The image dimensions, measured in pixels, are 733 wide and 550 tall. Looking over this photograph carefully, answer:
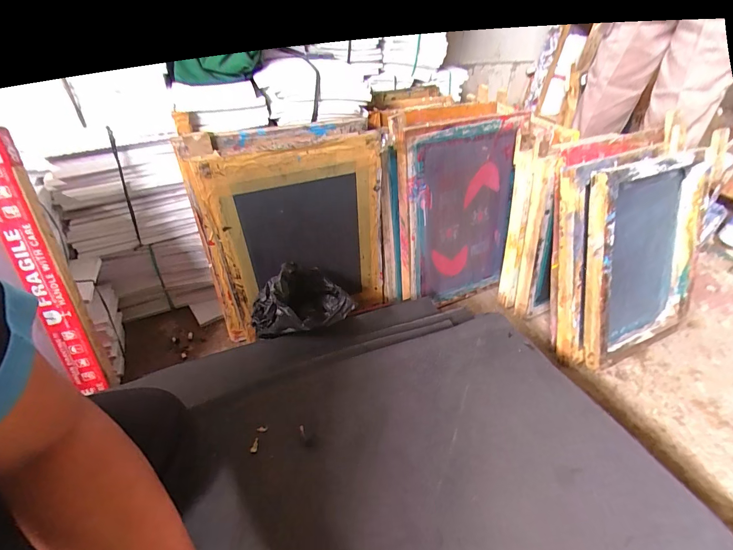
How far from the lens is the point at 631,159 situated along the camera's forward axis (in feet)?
2.466

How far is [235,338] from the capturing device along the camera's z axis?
2.757 feet

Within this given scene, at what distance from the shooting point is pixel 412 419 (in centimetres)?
57.1

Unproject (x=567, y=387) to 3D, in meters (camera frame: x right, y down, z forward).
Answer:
(0.356, 0.200, 0.636)

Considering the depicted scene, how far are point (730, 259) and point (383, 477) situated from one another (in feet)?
4.353

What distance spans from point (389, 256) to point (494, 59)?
99.1cm

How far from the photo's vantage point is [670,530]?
470 millimetres

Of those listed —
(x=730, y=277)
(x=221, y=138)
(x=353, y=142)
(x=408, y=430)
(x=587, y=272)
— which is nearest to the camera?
(x=408, y=430)

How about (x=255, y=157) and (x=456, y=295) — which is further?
(x=456, y=295)

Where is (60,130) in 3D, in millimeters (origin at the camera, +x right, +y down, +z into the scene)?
(-540, -254, 624)

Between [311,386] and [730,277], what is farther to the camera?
[730,277]

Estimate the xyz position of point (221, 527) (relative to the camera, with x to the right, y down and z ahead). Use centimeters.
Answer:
(-18.6, 32.4, 45.7)

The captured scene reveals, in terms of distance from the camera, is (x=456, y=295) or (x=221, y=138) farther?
(x=456, y=295)

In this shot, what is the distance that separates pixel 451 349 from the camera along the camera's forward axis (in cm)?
67.5

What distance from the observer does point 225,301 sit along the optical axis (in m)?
0.782

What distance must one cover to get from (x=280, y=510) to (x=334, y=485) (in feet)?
0.253

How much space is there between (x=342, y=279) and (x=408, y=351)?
0.816 feet

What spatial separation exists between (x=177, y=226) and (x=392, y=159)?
490mm

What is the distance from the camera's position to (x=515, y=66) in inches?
55.03

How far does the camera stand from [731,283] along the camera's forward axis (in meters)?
1.062

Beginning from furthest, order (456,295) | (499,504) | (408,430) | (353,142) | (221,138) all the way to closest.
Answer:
(456,295) > (353,142) > (221,138) > (408,430) > (499,504)

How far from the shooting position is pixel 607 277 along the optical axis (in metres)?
0.739

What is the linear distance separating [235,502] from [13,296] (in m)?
0.364
